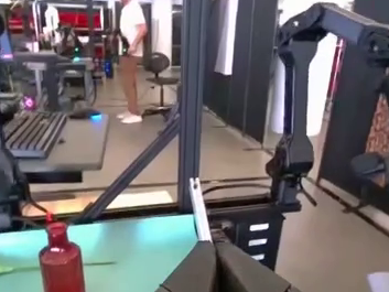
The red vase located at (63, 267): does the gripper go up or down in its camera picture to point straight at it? down
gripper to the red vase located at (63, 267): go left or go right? left
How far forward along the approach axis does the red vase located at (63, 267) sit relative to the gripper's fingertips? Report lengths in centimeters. around 33.6 cm
